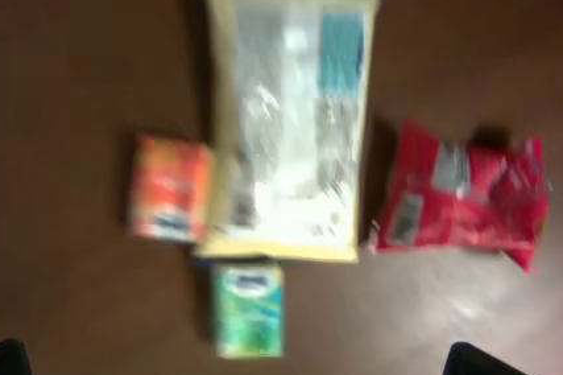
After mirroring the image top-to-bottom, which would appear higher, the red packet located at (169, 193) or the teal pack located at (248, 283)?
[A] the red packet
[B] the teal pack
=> B
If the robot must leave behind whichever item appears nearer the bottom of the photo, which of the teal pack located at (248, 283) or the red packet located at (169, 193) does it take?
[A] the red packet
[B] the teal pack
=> A
